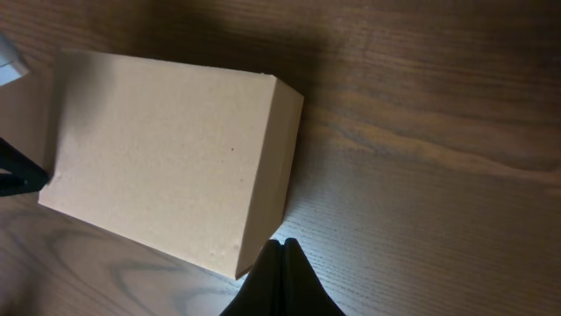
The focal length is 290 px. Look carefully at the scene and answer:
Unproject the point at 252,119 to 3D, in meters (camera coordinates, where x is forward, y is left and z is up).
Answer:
(0.189, 0.017, 0.024)

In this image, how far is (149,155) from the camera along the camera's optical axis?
209mm

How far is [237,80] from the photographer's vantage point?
0.192 m

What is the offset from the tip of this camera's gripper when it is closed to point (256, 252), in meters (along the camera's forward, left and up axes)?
(0.133, 0.017, -0.042)

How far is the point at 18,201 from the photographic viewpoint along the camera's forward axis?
1.291 ft

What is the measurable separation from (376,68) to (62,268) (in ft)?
1.505

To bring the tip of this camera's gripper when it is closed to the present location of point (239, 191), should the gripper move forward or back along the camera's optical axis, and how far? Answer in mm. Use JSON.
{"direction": "forward", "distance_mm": 98}

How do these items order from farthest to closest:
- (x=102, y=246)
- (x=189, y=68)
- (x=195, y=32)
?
1. (x=102, y=246)
2. (x=195, y=32)
3. (x=189, y=68)

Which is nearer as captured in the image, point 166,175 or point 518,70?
point 166,175

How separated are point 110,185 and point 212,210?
0.289 ft

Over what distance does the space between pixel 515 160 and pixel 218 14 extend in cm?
31.1

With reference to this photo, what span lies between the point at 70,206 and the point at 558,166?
39.6 centimetres

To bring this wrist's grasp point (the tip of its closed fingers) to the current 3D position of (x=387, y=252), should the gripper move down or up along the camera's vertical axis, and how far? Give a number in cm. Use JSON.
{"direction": "down", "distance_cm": 5.5}

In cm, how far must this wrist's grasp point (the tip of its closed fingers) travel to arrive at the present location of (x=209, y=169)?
11.6

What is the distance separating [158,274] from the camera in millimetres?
336

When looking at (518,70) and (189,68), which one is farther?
(518,70)

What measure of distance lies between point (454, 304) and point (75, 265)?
1.445ft

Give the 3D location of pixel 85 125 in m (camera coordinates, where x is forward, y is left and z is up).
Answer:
(0.223, 0.152, 0.024)

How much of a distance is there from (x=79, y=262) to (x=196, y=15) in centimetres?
34.5

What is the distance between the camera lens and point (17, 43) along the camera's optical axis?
38.1 centimetres

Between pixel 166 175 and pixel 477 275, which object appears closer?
pixel 166 175

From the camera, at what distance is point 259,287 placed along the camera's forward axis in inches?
2.54

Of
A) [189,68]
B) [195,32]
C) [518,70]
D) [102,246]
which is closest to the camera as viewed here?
[189,68]

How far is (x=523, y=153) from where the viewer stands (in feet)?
0.765

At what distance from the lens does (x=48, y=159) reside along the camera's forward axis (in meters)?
0.234

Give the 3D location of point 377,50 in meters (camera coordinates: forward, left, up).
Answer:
(0.261, -0.091, 0.098)

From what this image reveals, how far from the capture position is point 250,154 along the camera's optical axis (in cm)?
19.0
